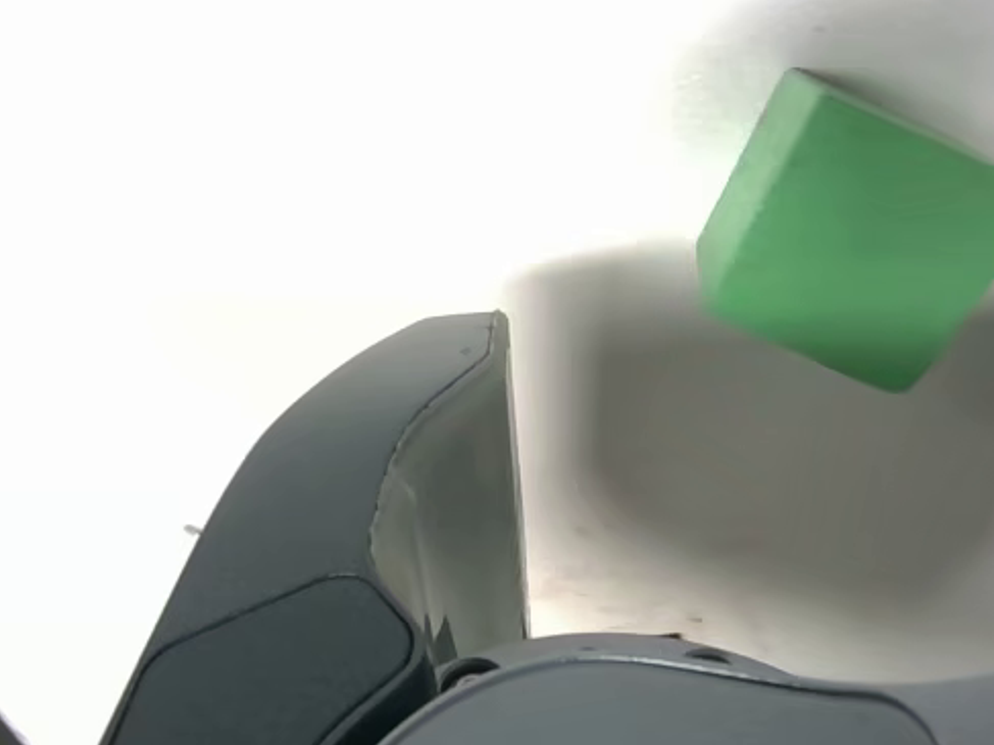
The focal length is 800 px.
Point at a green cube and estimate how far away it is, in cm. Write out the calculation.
Position in the image: (858, 231)
Opposite edges: (807, 353), (919, 128)
Size in the image = sqrt((919 - 807)**2 + (353 - 128)**2) = 251 px
True size ~ 3.8 cm
Depth = focal length * true size / size in the image = 800 * 3.8 / 251 = 12.1 cm
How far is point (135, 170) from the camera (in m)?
0.190
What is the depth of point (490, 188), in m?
0.176
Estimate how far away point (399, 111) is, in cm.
17.2
